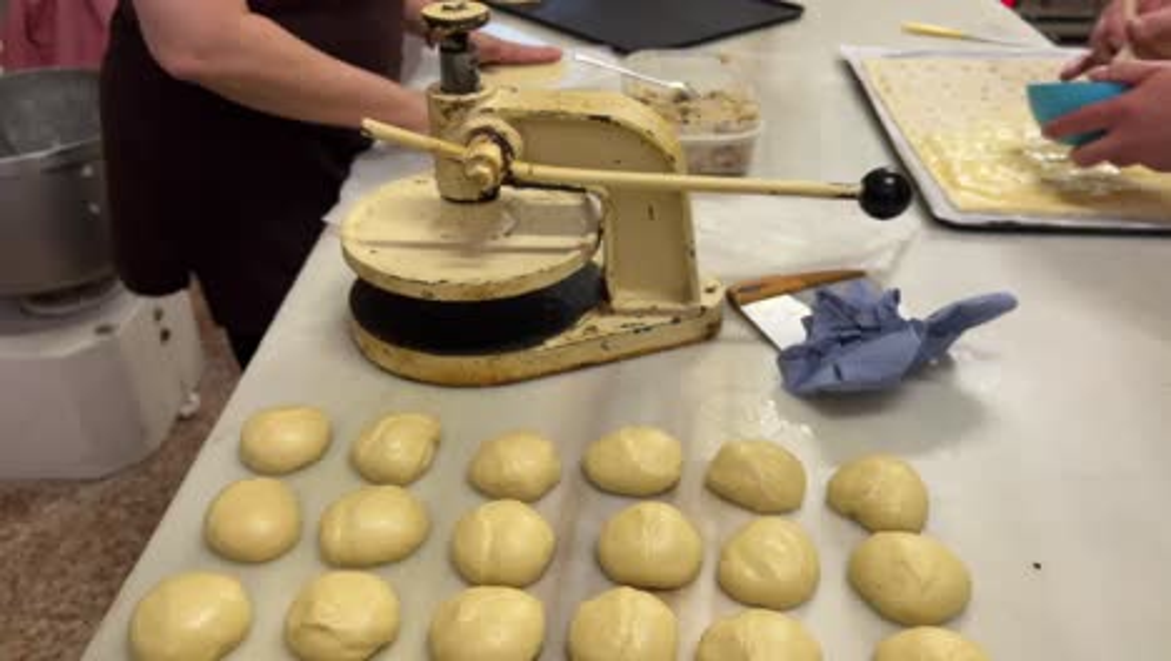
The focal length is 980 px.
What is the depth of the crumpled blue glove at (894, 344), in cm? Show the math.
Endpoints: (803, 320), (1015, 307)
Physical size ≈ 18.8 cm
Size in pixels = √((1015 − 803)² + (320 − 307)²) = 212 px
Depth = focal length × physical size / size in pixels = 980 × 18.8 / 212 = 86.9 cm
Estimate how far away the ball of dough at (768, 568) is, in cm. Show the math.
Endpoints: (717, 565), (820, 566)
Physical size ≈ 7.2 cm
Size in pixels = √((820 − 717)² + (566 − 565)²) = 103 px
Depth = focal length × physical size / size in pixels = 980 × 7.2 / 103 = 68.5 cm
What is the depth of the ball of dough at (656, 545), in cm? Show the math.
Endpoints: (596, 545), (702, 545)
Physical size ≈ 7.5 cm
Size in pixels = 702 − 596 = 106 px
Depth = focal length × physical size / size in pixels = 980 × 7.5 / 106 = 69.3 cm
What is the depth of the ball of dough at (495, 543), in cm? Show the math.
Endpoints: (450, 543), (555, 543)
Physical size ≈ 7.4 cm
Size in pixels = 555 − 450 = 105 px
Depth = focal length × physical size / size in pixels = 980 × 7.4 / 105 = 69.1 cm
